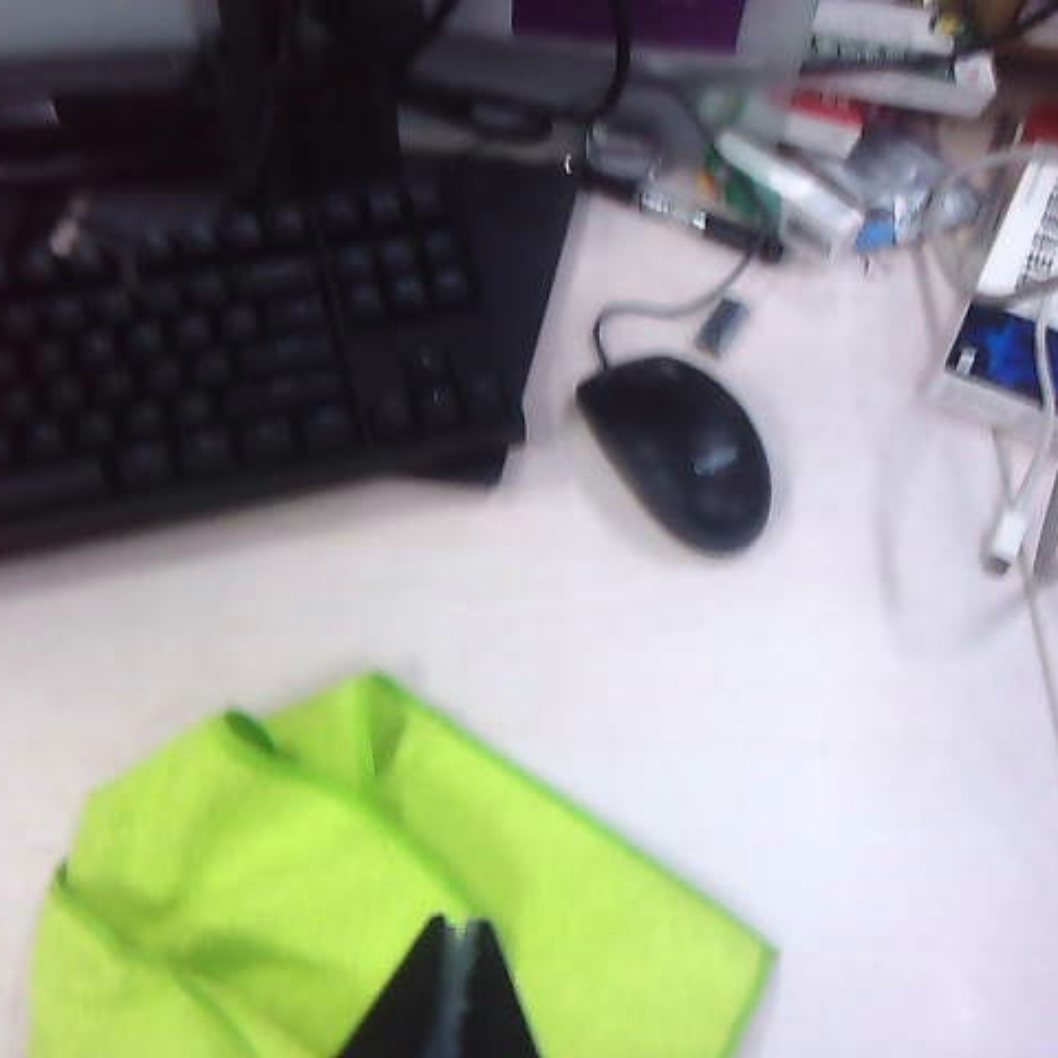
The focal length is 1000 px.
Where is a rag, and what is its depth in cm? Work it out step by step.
Position in the image: (364, 884)
Opposite edges: (60, 865), (662, 865)
Span in the image = 662 − 60 = 602 px
Physical span ≈ 20.4 cm
Depth = focal length × physical span ÷ span in the image = 1000 × 20.4 ÷ 602 = 33.9 cm
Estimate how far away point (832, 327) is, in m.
0.508
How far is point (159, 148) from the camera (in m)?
0.507
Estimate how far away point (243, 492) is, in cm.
40.5
